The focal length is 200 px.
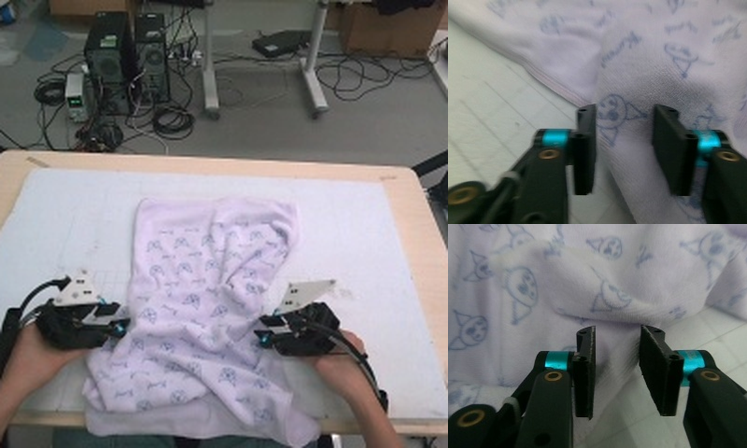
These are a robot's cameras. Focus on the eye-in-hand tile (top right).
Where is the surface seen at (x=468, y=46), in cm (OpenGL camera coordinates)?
(-10.2, 5.3, -16.5)

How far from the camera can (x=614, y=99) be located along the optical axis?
10.1 centimetres

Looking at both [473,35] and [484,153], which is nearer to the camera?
[484,153]

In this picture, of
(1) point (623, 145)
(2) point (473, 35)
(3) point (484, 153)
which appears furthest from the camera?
(2) point (473, 35)

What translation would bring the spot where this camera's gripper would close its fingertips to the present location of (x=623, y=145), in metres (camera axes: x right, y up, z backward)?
(-0.002, -0.008, 0.016)

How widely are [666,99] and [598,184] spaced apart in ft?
0.19

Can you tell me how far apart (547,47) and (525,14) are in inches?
1.80

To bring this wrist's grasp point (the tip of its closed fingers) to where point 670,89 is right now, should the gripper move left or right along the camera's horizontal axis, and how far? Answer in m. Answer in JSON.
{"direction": "right", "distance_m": 0.021}

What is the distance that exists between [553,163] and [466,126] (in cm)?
9.6

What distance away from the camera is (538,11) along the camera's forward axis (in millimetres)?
181

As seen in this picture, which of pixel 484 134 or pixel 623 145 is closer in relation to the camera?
pixel 623 145

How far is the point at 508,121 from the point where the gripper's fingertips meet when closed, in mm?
75

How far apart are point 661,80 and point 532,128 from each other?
8.4 cm

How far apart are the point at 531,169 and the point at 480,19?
170mm

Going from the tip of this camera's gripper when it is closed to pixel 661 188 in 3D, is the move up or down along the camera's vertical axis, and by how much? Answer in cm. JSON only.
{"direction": "down", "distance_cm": 2.6}

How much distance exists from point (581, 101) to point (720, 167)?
9.3 centimetres

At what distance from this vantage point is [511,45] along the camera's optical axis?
0.534 ft

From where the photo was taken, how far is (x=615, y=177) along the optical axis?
0.09 m

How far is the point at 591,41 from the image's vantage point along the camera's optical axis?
0.16 metres

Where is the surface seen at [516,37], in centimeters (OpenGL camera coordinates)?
(-6.5, 6.1, -16.7)

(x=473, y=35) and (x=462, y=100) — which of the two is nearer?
(x=462, y=100)

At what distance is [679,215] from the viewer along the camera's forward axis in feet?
0.28

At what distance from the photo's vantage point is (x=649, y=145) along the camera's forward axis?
0.10 m

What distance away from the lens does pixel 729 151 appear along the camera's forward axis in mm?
70

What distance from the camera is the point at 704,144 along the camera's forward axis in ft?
0.25

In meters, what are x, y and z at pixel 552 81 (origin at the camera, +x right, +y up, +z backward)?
(-0.032, 0.022, -0.146)

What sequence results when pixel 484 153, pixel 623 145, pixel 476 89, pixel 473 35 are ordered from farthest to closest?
pixel 473 35
pixel 476 89
pixel 484 153
pixel 623 145
